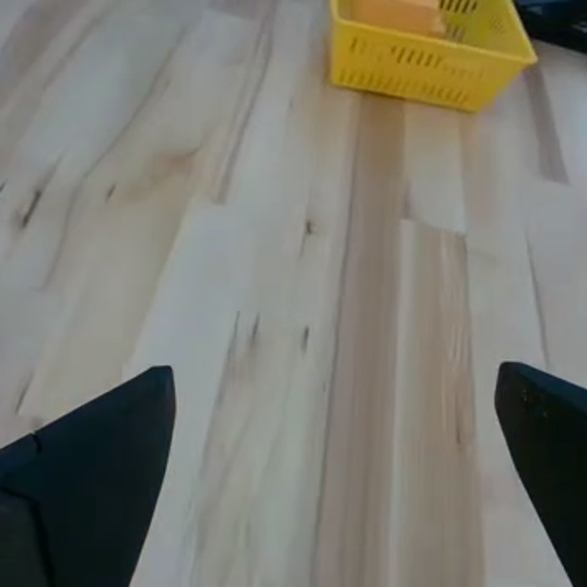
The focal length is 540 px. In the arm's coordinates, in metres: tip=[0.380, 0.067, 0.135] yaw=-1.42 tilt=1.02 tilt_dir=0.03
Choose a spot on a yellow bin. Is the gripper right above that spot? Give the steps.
Yellow bin: pixel (452, 70)
Going straight down, the gripper lands at: (246, 547)
Gap right in the picture ≈ 0.131 m
Gap up in the picture ≈ 0.320 m
Picture right, in the arm's axes = (cos(yaw), sin(yaw)) = (cos(-1.42), sin(-1.42)) = (0.150, -0.989)
Picture up, in the arm's axes = (-sin(yaw), cos(yaw)) = (0.989, 0.150)
Move = gap right × picture right + gap up × picture up = 0.131 × (0.150, -0.989) + 0.320 × (0.989, 0.150) = (0.336, -0.082) m
Target = tip + move = (0.380, 0.067) + (0.336, -0.082) = (0.716, -0.015) m
Distance to move = √(0.336² + (-0.082)²) = 0.346 m
Lined up (within 0.02 m)? 0.346 ≥ 0.02, so no
